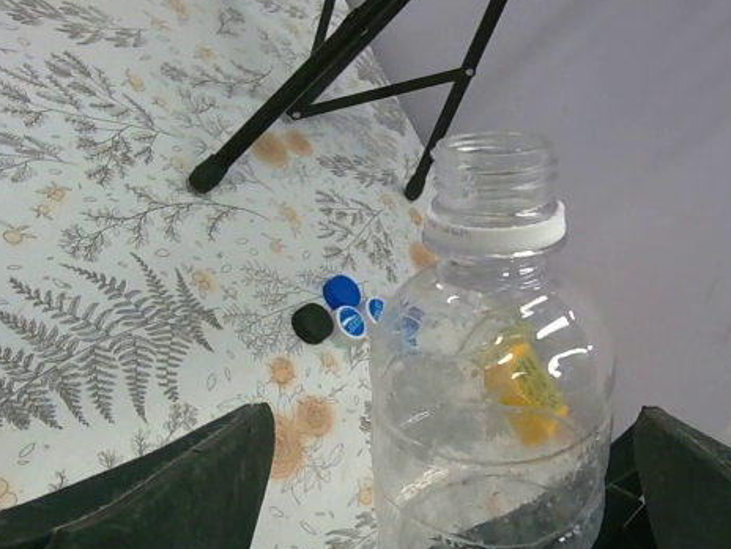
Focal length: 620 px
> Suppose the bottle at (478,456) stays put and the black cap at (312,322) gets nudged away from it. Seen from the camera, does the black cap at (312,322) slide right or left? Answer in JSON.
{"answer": "left"}
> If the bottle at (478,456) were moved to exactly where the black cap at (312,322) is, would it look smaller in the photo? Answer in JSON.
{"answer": "yes"}
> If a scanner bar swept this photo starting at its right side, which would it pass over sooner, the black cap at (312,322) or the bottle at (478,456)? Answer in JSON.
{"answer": "the bottle"}
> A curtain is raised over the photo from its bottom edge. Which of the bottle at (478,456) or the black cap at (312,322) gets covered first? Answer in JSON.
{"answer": "the bottle"}
